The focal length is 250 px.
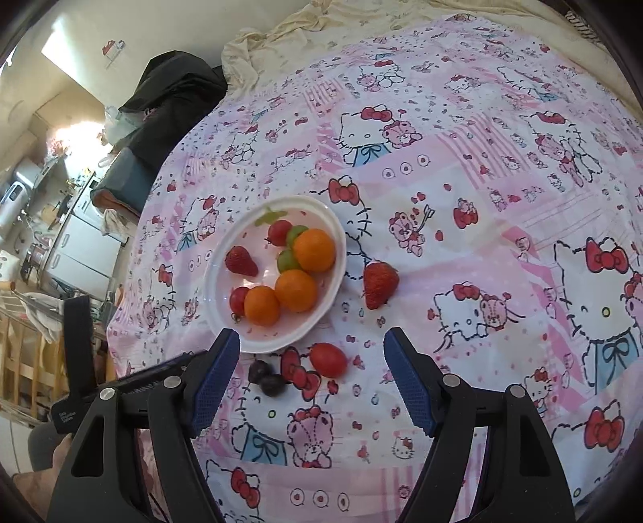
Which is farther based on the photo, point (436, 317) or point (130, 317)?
point (130, 317)

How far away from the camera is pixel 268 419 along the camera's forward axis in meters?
0.203

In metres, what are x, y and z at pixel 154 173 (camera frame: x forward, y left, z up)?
(0.558, 0.439, 0.262)

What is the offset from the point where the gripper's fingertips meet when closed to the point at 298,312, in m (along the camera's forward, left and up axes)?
(0.114, 0.014, -0.008)

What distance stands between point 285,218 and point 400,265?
16.4cm

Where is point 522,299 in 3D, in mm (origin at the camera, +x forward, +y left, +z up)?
(138, -162, -25)

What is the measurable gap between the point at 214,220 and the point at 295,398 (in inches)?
11.52

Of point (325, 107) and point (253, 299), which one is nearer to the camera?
point (253, 299)

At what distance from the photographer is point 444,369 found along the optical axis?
0.153 meters

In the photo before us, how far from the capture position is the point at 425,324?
18.0 cm

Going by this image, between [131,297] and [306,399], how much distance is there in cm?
43.2

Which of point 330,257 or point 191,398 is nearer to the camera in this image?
point 191,398

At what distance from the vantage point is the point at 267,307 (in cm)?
24.9

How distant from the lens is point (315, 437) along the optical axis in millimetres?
180

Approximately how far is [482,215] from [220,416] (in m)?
0.337

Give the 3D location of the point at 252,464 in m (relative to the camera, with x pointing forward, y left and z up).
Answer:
(0.182, 0.058, -0.194)

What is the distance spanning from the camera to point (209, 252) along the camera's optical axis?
0.355m

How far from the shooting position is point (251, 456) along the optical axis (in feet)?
0.614

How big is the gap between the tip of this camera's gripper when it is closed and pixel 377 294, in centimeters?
9.0

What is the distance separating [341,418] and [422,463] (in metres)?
0.080

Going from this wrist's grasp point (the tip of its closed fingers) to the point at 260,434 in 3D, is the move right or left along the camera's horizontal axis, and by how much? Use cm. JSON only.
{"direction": "left", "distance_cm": 5.0}

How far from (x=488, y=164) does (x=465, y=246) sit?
0.320 ft

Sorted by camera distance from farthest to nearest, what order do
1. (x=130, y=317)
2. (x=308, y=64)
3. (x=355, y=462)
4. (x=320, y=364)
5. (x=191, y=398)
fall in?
1. (x=308, y=64)
2. (x=130, y=317)
3. (x=320, y=364)
4. (x=355, y=462)
5. (x=191, y=398)

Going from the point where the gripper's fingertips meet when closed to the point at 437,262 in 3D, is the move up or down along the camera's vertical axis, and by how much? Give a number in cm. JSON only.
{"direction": "up", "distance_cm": 4.1}

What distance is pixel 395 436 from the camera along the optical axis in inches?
5.73

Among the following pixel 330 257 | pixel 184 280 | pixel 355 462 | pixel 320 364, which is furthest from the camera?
pixel 184 280

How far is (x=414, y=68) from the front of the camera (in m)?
0.322
